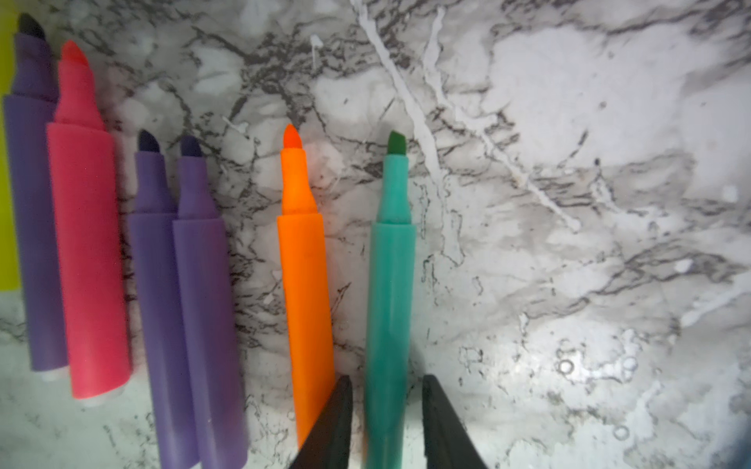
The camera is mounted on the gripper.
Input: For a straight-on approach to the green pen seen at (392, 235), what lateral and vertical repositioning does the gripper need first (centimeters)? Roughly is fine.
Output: Move 0 cm to the right and 5 cm up.
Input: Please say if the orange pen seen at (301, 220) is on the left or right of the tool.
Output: From what I can see, left.
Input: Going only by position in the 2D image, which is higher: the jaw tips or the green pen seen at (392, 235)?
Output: The green pen seen at (392, 235) is higher in the 2D image.
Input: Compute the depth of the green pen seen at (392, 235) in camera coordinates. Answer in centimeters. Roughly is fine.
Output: It's about 8 cm away.
